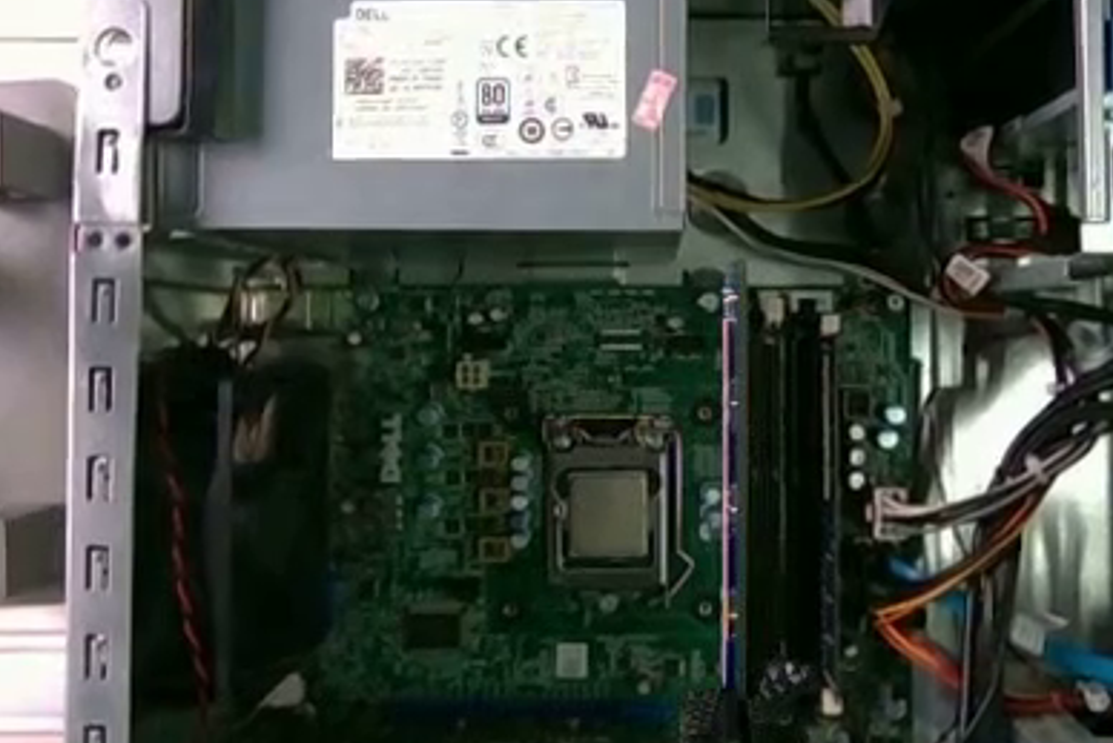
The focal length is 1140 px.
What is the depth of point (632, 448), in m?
0.436
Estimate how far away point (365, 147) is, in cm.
30.1
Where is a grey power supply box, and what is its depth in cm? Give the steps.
Position in the image: (457, 81)
Endpoints: (230, 79), (680, 86)
Span in the image = sqrt((680 - 230)^2 + (86 - 79)^2) = 450 px
Physical span: about 11.9 cm
Distance from the camera = focal length * physical span / span in the image = 1140 * 11.9 / 450 = 30.1 cm
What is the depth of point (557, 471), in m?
0.434
